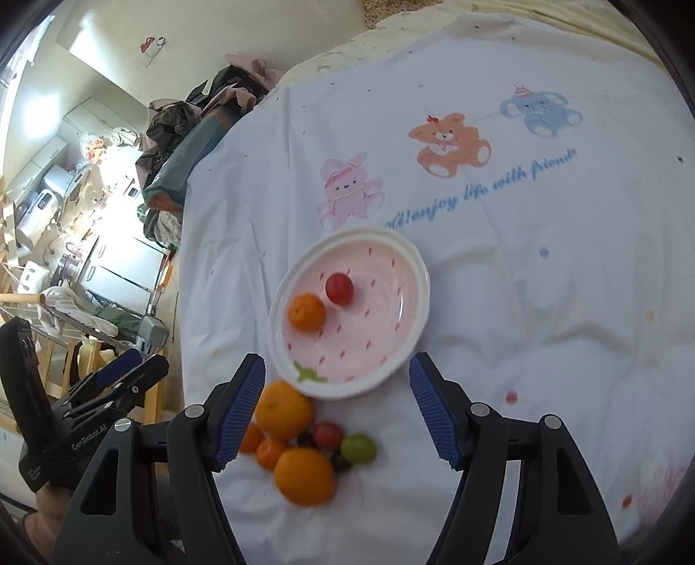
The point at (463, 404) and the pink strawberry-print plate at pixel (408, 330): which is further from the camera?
The pink strawberry-print plate at pixel (408, 330)
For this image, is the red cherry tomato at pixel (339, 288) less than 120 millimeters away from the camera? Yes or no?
No
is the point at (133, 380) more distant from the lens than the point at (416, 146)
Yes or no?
No
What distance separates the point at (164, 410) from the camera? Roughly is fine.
1178 millimeters
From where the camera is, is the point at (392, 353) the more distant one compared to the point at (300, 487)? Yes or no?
Yes
